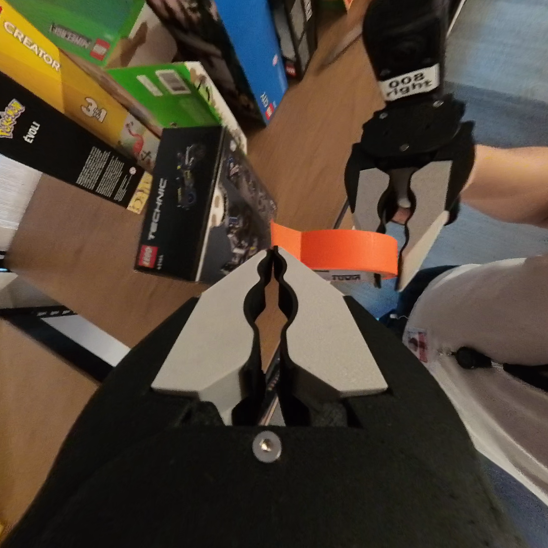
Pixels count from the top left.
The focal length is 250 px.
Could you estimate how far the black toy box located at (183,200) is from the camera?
224 mm
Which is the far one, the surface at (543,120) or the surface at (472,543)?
the surface at (543,120)
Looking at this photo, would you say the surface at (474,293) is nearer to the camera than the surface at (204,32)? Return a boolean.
false
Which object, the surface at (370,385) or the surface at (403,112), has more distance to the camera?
the surface at (403,112)
